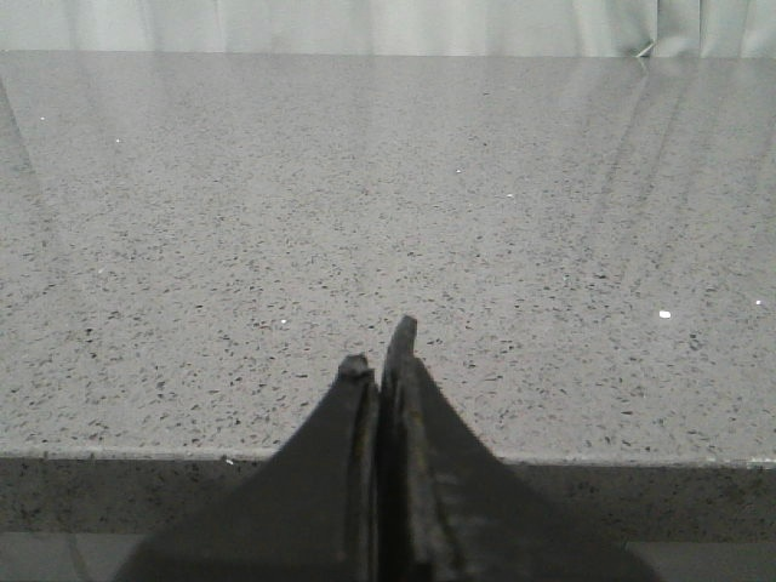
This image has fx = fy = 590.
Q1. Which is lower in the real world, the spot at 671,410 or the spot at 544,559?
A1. spot at 671,410

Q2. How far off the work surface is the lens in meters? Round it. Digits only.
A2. 0.14

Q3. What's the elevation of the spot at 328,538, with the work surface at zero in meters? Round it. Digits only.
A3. 0.09

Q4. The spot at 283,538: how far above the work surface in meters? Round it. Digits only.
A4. 0.09

